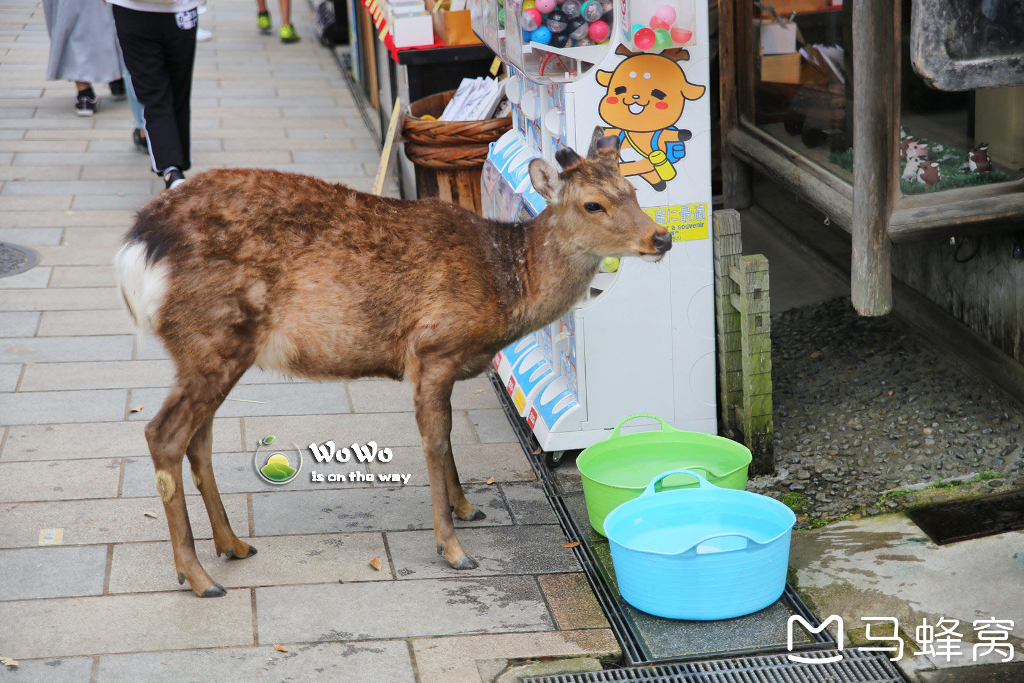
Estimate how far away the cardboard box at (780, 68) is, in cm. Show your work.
Endpoints: (760, 68), (801, 68)
True size ~ 23.7 cm
Size in the image = 801 - 760 = 41 px
Focal length ~ 1050 px
Depth = focal length * true size / size in the image = 1050 * 23.7 / 41 = 607.0 cm
